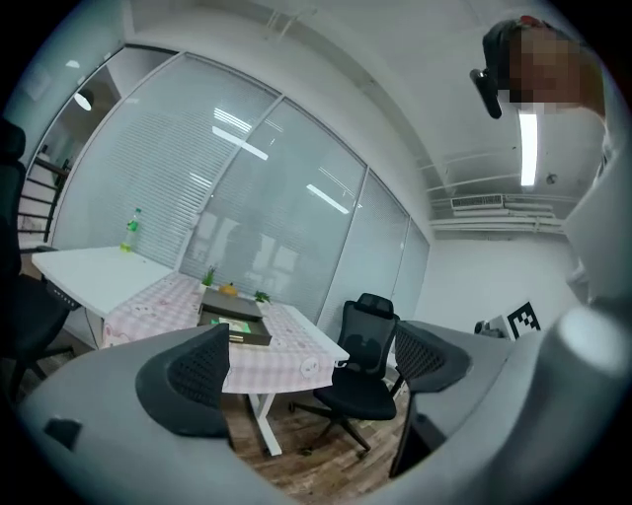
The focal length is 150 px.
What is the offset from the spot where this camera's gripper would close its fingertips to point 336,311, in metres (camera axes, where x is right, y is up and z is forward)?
(0.174, -0.519, 1.246)

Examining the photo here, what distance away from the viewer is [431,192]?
2.65 metres

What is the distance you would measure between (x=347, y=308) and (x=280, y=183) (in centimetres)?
119.7

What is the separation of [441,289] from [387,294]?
150.7 cm

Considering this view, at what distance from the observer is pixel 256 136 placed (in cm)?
87.7

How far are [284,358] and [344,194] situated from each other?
4.369ft

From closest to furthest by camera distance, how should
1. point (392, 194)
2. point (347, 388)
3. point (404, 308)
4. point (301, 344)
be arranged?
point (301, 344) < point (347, 388) < point (392, 194) < point (404, 308)

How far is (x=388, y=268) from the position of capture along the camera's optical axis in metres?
1.81

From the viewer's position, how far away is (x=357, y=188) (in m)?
1.44

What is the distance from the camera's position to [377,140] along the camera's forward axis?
165.0cm

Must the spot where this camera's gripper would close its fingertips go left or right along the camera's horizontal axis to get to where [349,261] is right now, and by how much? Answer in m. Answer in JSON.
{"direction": "right", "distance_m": 0.299}

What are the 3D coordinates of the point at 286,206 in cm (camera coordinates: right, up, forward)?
(-22.1, 32.8, 104.8)

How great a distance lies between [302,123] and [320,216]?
2.815 feet

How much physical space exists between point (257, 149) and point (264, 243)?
67.9 centimetres

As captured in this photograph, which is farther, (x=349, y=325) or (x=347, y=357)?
(x=349, y=325)

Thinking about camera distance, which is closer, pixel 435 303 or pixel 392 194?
pixel 392 194

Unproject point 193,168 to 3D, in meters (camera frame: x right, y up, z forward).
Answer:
(-0.759, 0.512, 0.682)

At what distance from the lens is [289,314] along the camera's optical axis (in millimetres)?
881

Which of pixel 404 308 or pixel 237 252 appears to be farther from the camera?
pixel 404 308

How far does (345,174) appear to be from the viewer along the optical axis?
1341mm

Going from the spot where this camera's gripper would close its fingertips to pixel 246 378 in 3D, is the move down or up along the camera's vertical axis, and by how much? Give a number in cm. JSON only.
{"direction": "down", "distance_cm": 29.9}

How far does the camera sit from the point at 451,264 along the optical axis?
7.699 feet

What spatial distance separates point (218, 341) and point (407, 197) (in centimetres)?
262.4

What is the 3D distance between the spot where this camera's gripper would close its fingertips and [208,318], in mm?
505

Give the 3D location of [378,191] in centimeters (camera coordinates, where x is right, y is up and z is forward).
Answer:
(74.5, 72.5, 165.7)

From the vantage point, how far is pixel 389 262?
181.8 cm

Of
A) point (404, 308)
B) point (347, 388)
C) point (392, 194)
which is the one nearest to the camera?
point (347, 388)
